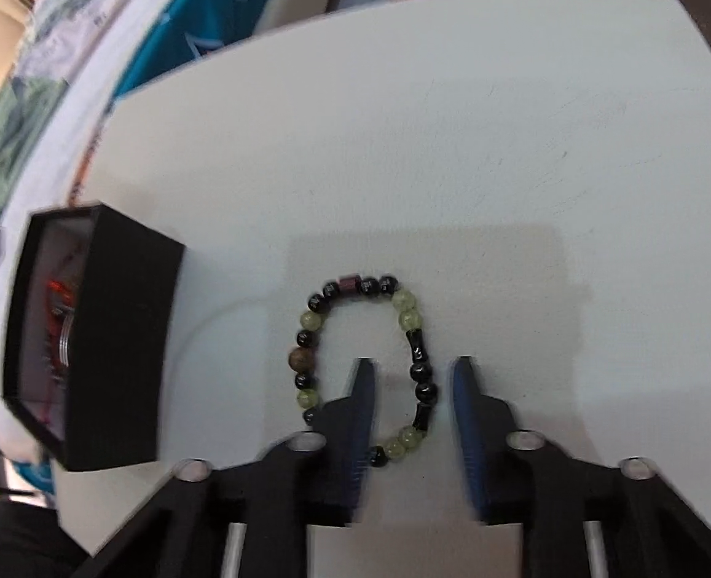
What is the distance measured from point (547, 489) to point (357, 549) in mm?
97

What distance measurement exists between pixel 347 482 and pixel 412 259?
0.088 metres

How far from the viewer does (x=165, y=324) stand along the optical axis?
0.175 meters

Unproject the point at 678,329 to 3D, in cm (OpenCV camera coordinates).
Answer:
(11.1, 1.6, 9.6)

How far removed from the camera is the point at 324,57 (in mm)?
184

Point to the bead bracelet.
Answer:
[420,371]

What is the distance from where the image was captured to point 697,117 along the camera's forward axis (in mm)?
102

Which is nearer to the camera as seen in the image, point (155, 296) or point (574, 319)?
point (574, 319)

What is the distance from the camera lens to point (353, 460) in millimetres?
77

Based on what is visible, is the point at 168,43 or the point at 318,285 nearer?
the point at 318,285

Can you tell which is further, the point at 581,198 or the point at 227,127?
the point at 227,127

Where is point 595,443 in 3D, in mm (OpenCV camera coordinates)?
(78, 54, 101)

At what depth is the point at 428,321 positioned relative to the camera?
13.2cm

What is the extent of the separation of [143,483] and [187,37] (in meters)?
0.449

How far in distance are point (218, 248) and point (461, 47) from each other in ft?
0.507

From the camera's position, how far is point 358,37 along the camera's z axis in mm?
179

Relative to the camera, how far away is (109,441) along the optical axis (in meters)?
0.136

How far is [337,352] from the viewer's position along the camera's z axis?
0.142 meters
